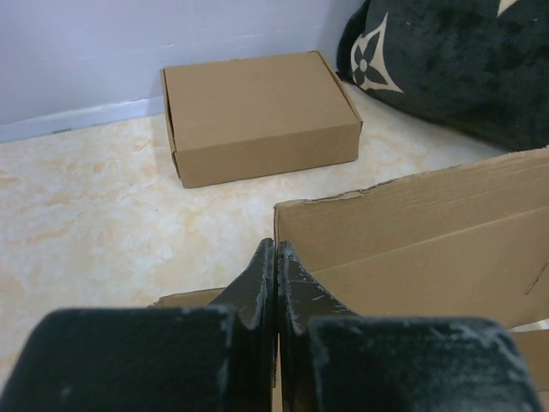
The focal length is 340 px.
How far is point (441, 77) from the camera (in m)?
0.450
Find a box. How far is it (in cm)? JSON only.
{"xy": [249, 118], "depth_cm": 45.6}
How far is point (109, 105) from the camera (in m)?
0.542
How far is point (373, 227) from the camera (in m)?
0.191
